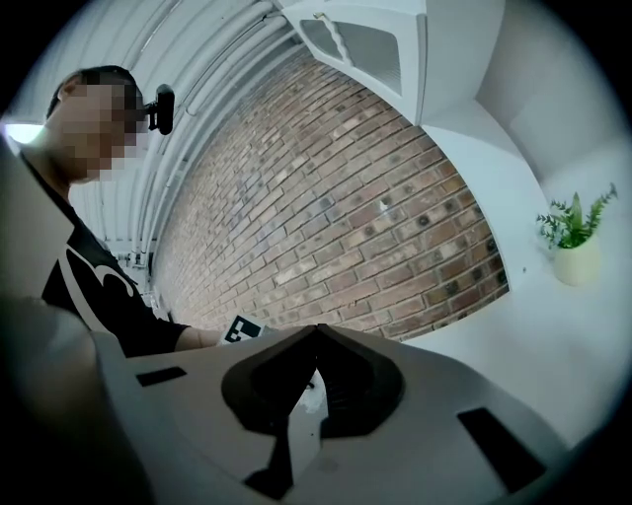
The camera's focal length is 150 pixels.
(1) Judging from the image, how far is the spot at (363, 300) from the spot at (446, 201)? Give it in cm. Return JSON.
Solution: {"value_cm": 43.3}
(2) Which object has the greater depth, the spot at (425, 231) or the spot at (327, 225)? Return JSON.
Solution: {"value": "spot at (327, 225)"}
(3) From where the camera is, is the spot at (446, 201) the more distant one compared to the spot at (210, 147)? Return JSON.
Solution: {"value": false}
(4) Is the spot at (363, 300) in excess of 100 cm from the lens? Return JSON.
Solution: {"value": false}
